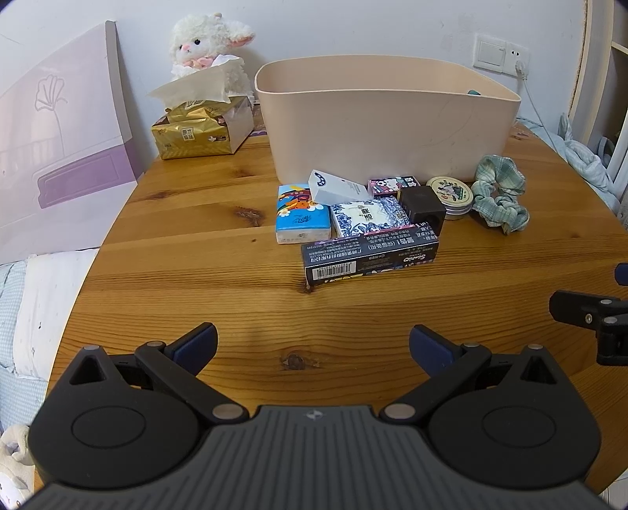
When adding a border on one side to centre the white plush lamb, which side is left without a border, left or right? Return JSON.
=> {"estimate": "right"}
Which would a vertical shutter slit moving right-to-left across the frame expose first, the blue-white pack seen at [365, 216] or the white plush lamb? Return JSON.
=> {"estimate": "the blue-white pack"}
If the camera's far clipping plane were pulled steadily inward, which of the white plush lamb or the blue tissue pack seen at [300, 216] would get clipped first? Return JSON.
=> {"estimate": "the white plush lamb"}
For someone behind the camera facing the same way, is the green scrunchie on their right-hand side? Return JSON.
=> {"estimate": "yes"}
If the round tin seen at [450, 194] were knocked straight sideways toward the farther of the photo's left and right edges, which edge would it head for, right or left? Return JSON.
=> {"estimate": "left"}
